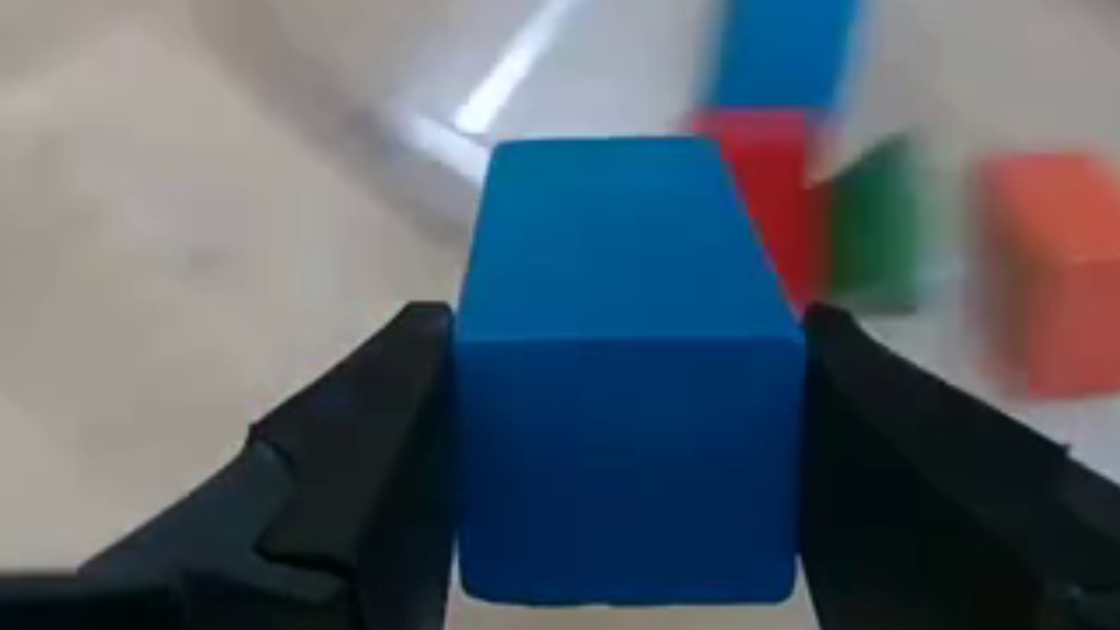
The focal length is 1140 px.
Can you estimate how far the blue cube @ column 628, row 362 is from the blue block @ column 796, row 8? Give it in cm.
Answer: About 18.9 centimeters, straight-line.
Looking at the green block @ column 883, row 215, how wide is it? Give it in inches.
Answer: Roughly 0.8 inches.
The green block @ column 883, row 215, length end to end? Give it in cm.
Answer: My estimate is 3.5 centimeters.
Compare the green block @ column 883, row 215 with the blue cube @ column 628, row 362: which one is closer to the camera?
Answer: The nearer one is the blue cube.
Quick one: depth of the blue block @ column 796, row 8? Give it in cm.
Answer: 26.7 centimeters or so.
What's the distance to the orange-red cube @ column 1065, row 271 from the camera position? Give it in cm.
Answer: 24.7 centimeters or so.
